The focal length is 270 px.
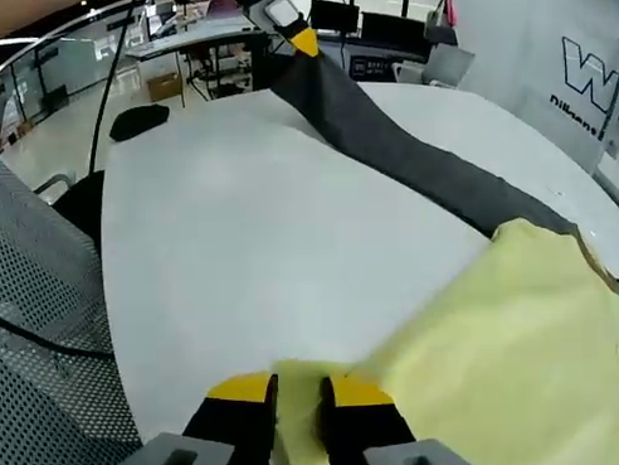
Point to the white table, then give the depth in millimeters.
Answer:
[243,242], 178 millimeters

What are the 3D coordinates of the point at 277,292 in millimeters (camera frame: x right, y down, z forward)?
(-19, 35, 152)

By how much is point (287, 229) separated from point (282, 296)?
5.5 centimetres

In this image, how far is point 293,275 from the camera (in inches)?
6.38

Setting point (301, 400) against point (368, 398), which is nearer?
point (368, 398)

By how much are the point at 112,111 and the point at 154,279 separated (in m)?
4.23

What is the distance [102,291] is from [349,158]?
0.26 m

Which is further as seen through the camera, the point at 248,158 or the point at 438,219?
the point at 248,158

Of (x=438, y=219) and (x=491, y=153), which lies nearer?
(x=438, y=219)

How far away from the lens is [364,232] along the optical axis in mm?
192

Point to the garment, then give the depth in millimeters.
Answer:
(506, 330), 134 millimeters

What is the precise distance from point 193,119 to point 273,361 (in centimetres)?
36.1

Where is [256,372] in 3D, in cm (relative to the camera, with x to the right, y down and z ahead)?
(-2.6, 7.0, 11.8)

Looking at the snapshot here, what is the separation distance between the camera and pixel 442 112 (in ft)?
1.52

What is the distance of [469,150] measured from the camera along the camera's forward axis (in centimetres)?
33.6

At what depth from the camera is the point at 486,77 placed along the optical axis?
1524 millimetres

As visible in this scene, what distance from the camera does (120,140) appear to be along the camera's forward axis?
0.31m

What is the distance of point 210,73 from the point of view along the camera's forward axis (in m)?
3.29

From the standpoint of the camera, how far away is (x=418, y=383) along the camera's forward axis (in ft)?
0.37
